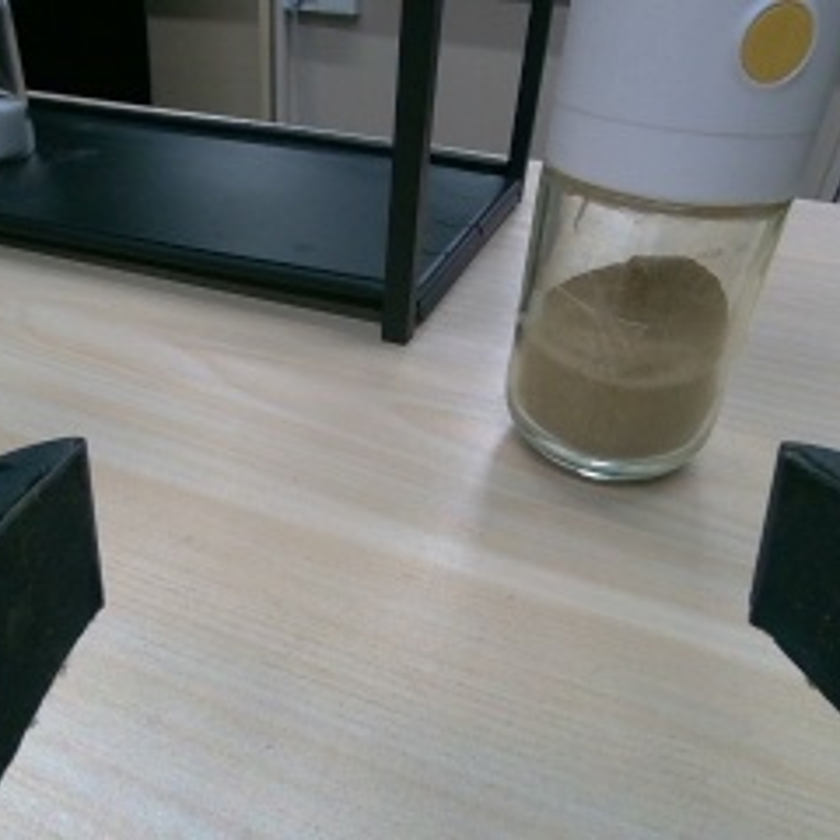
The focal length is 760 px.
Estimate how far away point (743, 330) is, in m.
0.195
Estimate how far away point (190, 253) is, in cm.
30.7
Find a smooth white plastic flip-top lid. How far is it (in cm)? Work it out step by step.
Position in the image: (694, 78)
Edge pixels: (554, 103), (827, 103)
Size in pixels = 827 − 554 = 273 px
Physical size ≈ 5.6 cm
Depth = focal length × physical size ÷ size in pixels = 760 × 5.6 ÷ 273 = 15.6 cm
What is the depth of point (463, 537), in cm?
19.6
